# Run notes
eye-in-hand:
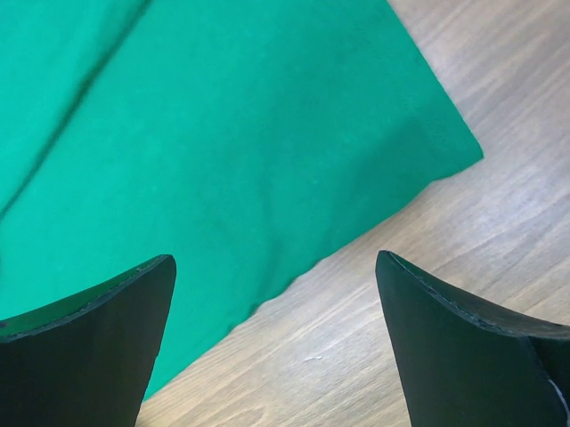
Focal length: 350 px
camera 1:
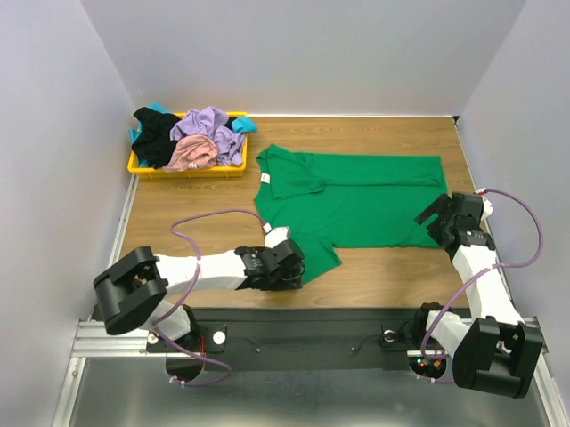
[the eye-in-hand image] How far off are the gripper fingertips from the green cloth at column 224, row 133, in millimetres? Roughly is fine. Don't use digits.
one hundred twenty-eight millimetres
